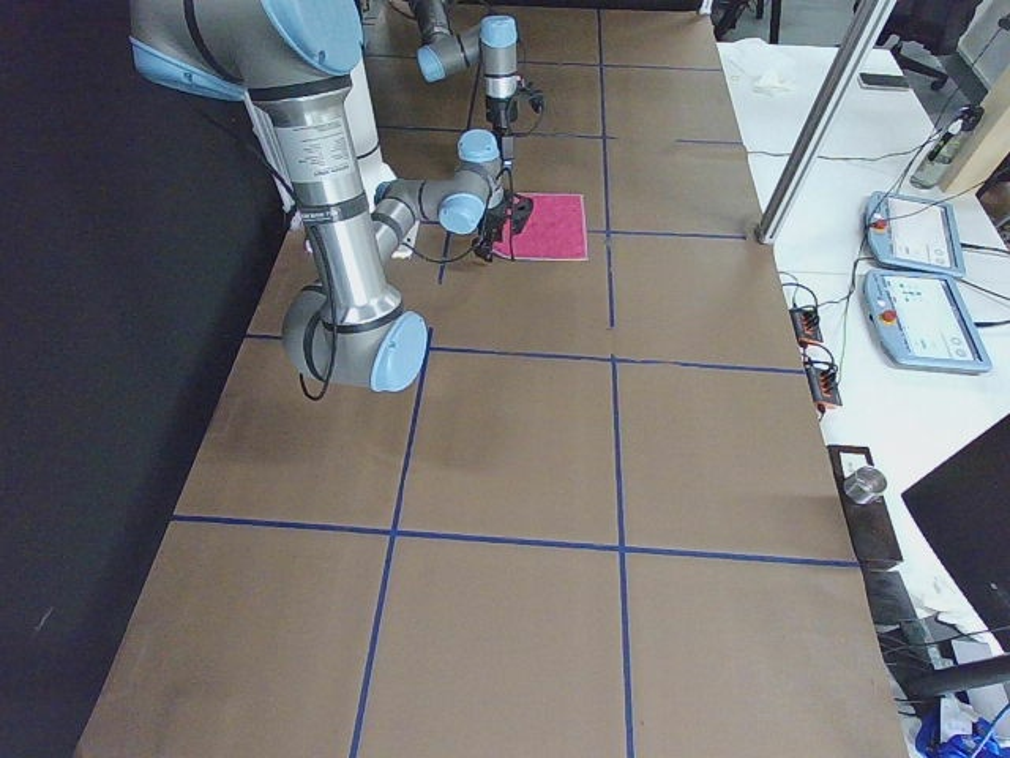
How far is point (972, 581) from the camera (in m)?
0.897
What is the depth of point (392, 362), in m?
0.792
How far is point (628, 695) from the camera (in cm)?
88.2
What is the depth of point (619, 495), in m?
1.064
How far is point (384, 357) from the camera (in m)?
0.791
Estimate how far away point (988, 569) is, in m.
0.860
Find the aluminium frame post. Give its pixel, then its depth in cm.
(864, 38), 102.5 cm
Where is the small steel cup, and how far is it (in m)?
(865, 485), 1.097 m
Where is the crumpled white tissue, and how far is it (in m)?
(772, 87), 2.038 m
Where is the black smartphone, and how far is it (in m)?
(873, 79), 2.065 m
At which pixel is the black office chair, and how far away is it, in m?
(938, 29), 2.976 m
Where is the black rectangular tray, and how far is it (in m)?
(875, 539), 1.058 m
